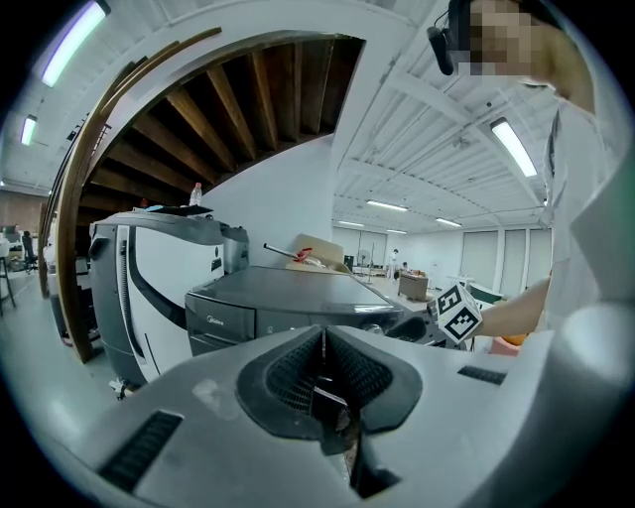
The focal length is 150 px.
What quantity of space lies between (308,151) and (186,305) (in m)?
1.92

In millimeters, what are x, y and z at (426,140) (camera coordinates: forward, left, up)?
(1425, -1398, 1480)

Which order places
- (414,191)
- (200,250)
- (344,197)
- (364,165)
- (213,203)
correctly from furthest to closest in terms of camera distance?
(344,197)
(414,191)
(364,165)
(213,203)
(200,250)

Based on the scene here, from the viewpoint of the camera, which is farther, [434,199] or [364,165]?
[434,199]

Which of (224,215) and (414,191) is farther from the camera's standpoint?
(414,191)

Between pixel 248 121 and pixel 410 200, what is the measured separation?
3857mm

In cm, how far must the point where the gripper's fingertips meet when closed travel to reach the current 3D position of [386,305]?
36.0

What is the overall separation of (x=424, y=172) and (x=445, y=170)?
387mm

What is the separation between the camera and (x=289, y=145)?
4.957ft

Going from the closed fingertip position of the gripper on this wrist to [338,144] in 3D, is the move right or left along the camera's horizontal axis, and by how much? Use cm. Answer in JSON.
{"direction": "right", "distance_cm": 24.5}

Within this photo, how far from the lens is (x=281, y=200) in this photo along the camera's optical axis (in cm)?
165.2

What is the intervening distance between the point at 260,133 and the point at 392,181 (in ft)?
7.63

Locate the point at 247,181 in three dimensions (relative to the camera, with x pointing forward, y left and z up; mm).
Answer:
(1531, 818, 836)

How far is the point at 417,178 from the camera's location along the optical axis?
2423 millimetres

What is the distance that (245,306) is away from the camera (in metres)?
0.30

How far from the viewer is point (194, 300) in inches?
11.69

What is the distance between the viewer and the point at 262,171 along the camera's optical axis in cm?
154.6

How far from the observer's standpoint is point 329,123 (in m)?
1.47

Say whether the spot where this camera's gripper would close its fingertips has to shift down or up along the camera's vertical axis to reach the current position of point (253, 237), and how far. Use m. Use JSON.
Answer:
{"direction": "up", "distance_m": 0.239}

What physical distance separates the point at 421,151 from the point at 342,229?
3.74m

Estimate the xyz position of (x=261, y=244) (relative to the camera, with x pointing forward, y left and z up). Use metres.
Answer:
(1.669, 0.663, 0.105)

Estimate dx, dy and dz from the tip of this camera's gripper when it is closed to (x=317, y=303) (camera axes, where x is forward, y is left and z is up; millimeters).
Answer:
(268, 10, -75)

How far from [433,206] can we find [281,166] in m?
4.01

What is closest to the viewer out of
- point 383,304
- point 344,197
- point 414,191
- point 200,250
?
point 383,304

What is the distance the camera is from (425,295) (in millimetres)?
3757

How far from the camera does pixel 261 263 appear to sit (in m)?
1.69
